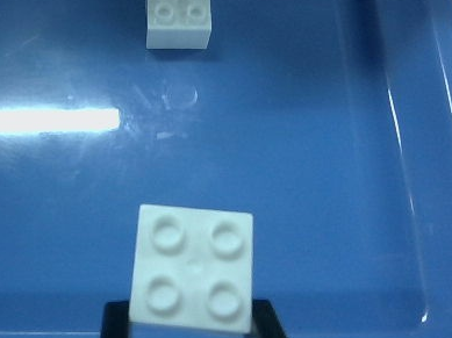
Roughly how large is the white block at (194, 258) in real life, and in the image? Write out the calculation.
Real span: about 3.1 cm
Edges: (189, 327), (199, 209)
Span in the image = sqrt((199 - 189)^2 + (327 - 209)^2) = 118 px
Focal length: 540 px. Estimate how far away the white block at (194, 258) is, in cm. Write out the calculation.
Depth = focal length * real span / span in the image = 540 * 3.1 / 118 = 14.2 cm
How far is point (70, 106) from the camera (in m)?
0.268
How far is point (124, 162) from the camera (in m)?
0.259
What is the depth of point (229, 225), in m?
0.148
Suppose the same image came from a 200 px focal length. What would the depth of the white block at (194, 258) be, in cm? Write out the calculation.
Depth = focal length * real span / span in the image = 200 * 3.1 / 118 = 5.3 cm
